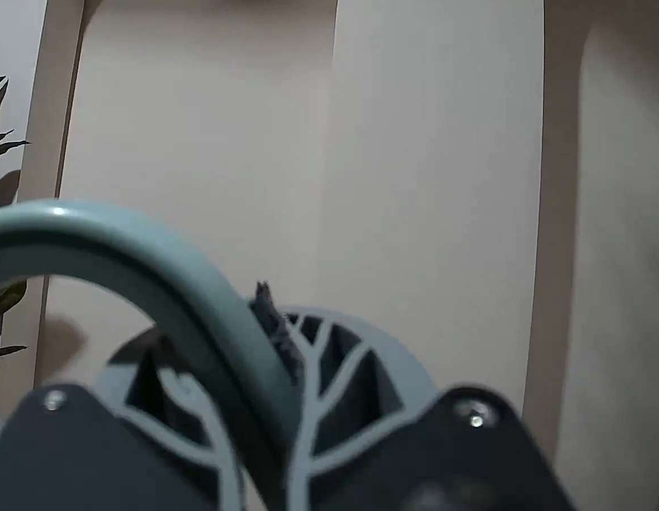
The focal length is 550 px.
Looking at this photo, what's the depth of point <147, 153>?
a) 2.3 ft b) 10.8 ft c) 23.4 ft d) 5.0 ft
d)
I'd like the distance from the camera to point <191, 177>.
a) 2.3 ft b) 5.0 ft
b)
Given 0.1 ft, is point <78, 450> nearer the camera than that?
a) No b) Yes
a)
